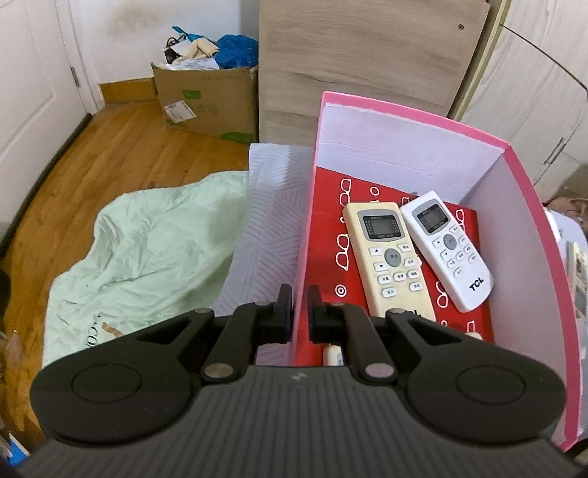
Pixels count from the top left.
The camera sees the red patterned box @ (327,235) at a depth of 22.8cm.
In this image, the depth of the cream remote @ (388,257) is roughly 21.7cm.
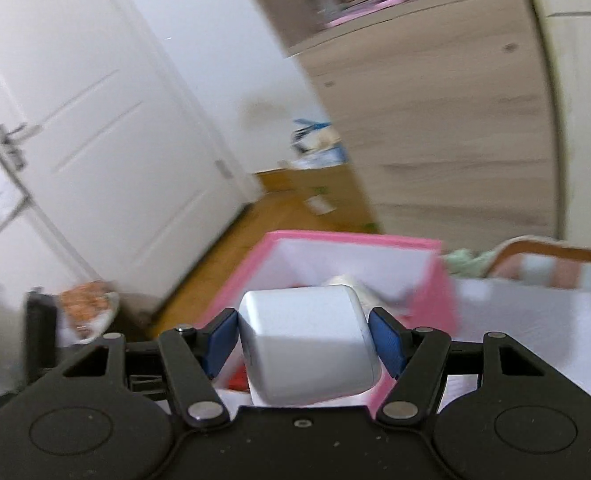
The camera sees the spot at (498,308) at a depth of 27.8cm.
In this image, the depth of the white block @ (307,343) is roughly 11.8cm.
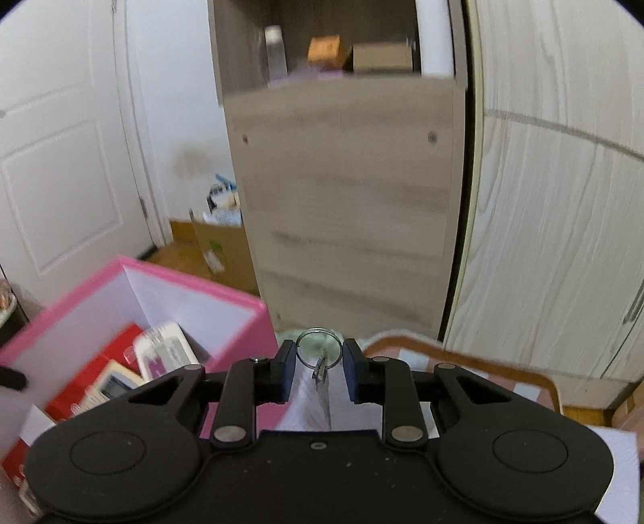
The camera sees the pink box @ (201,288) at a depth of 20.9cm.
In this image, the depth of the spot at (93,366) is roughly 23.5cm.
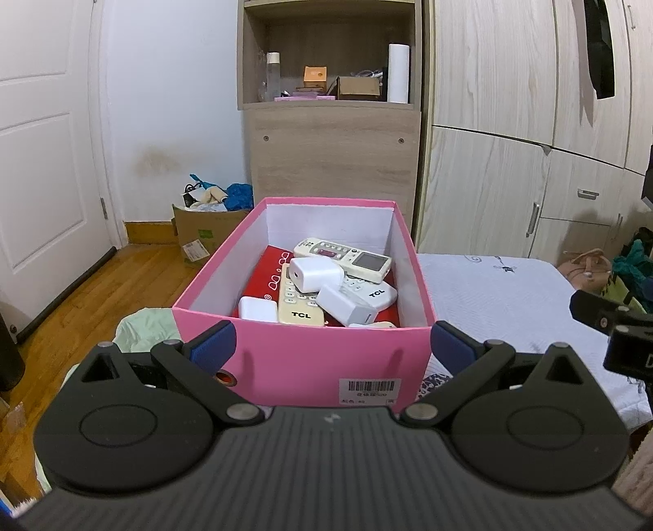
The camera sees the spot at (382,138) at a depth of 72.7cm.
In this image, the depth of the red pack @ (265,278) is roughly 40.7cm.
